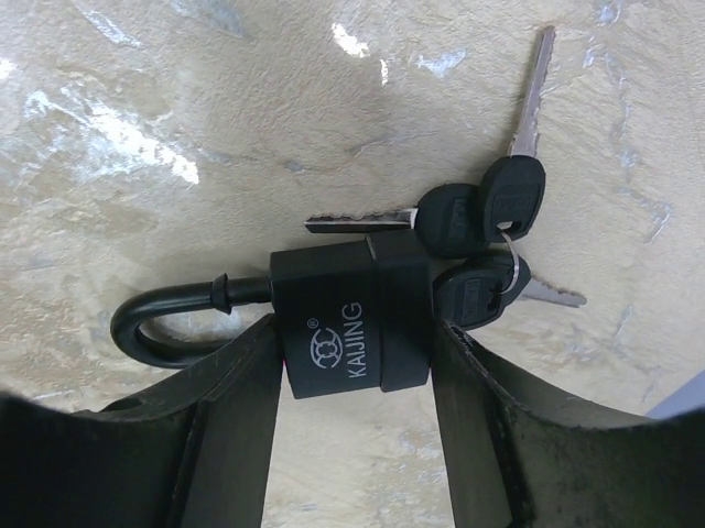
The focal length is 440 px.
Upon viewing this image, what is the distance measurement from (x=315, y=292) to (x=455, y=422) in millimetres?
54

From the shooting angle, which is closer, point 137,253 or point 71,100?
point 71,100

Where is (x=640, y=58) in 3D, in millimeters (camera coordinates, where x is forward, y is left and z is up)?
(130, -85, 64)

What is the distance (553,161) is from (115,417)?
14.1cm

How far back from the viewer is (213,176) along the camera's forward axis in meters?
0.127

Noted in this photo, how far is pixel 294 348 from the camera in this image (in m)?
0.136

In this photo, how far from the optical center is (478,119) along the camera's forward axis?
0.131 metres

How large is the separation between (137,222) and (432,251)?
0.094m

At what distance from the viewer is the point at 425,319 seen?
13.8cm

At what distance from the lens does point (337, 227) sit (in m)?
0.141

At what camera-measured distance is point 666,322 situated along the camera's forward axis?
7.88 inches

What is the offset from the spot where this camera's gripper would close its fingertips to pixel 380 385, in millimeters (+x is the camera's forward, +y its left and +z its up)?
(1, -8, -22)

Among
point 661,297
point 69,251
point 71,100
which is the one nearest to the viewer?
point 71,100

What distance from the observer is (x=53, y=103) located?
0.109 metres

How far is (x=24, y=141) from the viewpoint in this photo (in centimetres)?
11.3

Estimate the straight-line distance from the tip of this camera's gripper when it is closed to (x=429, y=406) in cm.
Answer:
7.7

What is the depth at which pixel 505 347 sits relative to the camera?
7.44 inches

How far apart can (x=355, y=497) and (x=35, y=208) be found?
201mm

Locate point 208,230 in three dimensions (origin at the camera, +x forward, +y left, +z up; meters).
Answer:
(0.135, 0.048, 0.013)

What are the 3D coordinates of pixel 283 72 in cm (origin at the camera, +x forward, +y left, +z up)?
(11.5, 2.1, 5.3)

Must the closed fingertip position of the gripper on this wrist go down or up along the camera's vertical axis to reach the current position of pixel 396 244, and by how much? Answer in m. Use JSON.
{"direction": "up", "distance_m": 0.026}

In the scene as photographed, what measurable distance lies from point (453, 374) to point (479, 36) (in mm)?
92

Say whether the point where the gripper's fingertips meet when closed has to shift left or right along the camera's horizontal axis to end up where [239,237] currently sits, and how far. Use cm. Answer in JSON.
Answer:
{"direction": "left", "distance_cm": 3.8}

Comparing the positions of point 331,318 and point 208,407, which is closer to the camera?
point 208,407

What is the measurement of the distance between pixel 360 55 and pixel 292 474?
0.620ft

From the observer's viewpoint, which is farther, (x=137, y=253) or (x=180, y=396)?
(x=137, y=253)

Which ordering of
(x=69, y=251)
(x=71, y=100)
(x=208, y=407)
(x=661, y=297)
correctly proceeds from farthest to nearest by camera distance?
1. (x=661, y=297)
2. (x=69, y=251)
3. (x=71, y=100)
4. (x=208, y=407)
